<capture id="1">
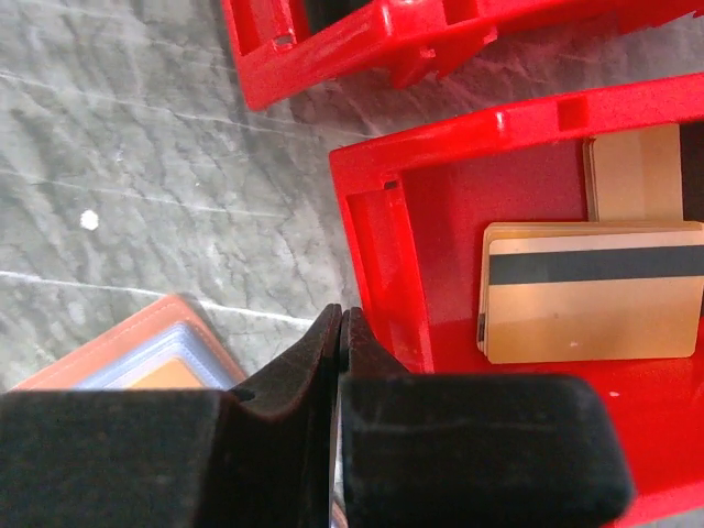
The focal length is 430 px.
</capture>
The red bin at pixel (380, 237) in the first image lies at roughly 13.7 centimetres from the camera.
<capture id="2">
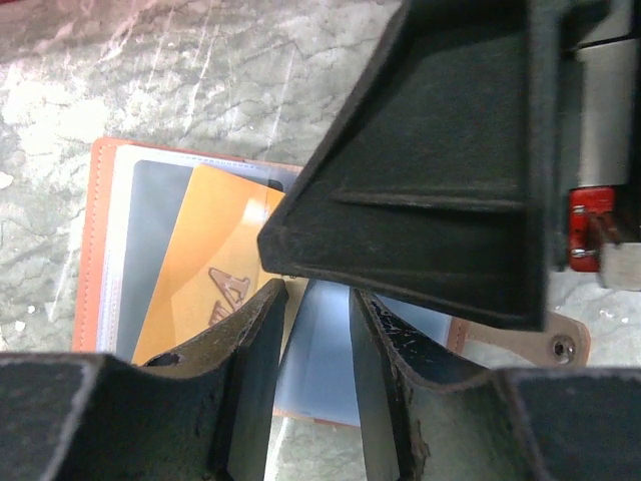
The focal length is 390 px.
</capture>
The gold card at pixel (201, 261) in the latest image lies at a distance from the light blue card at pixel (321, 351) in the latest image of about 5.7 centimetres.
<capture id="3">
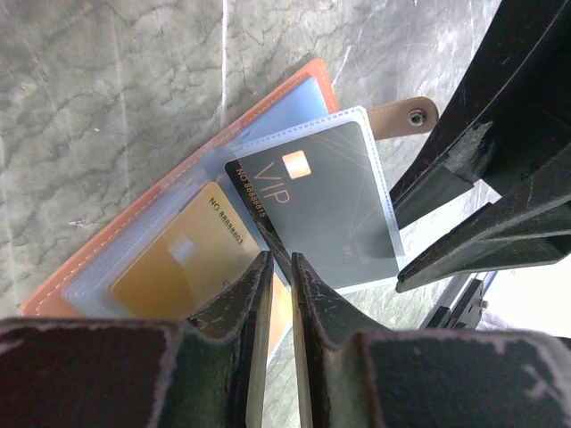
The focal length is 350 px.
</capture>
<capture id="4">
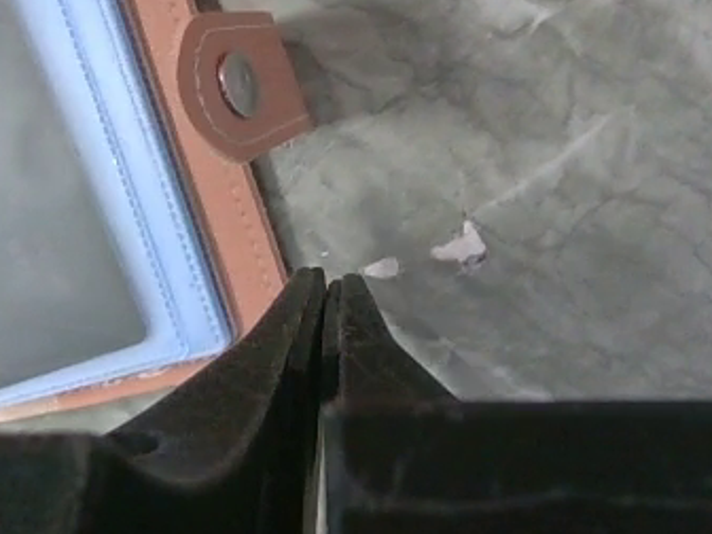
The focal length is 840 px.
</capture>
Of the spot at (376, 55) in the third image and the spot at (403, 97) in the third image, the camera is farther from the spot at (403, 97) in the third image.
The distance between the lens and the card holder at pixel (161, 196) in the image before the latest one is 12.6 centimetres.
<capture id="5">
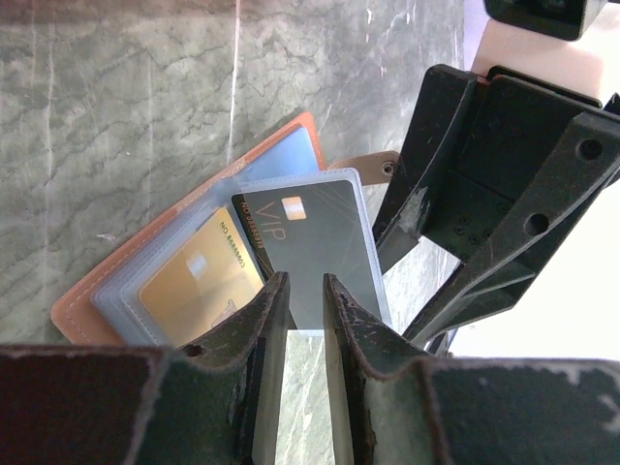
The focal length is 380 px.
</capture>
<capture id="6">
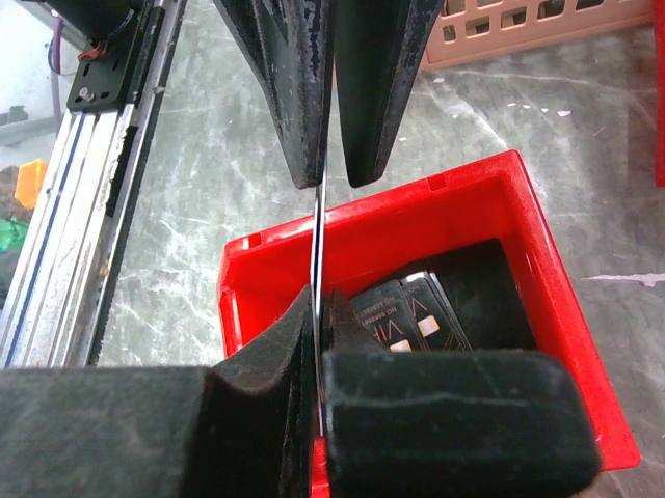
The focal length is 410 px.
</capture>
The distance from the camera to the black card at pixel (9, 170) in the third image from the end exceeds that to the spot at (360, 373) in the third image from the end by 6.7 centimetres.
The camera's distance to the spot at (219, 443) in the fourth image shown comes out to 7.7 centimetres.
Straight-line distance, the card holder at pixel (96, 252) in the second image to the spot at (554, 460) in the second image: 17.3 centimetres.
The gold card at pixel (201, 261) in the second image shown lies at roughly 14.5 centimetres from the camera.
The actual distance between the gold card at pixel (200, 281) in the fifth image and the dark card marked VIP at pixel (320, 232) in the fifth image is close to 5.1 centimetres.
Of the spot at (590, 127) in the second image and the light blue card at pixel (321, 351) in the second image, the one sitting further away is the light blue card at pixel (321, 351) in the second image.
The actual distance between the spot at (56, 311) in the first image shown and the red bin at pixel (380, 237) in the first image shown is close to 14.1 centimetres.
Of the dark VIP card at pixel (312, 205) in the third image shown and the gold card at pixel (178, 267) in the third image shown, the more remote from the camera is the dark VIP card.
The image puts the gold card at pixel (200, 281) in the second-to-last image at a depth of 14.8 centimetres.
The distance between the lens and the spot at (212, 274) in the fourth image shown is 16.4 centimetres.
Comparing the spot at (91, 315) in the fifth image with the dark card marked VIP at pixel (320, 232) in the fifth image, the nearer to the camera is the spot at (91, 315) in the fifth image.
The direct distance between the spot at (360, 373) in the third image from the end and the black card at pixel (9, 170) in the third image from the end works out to 10.1 centimetres.
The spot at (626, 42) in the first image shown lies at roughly 16.9 centimetres from the camera.
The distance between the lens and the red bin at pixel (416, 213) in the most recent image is 18.6 centimetres.
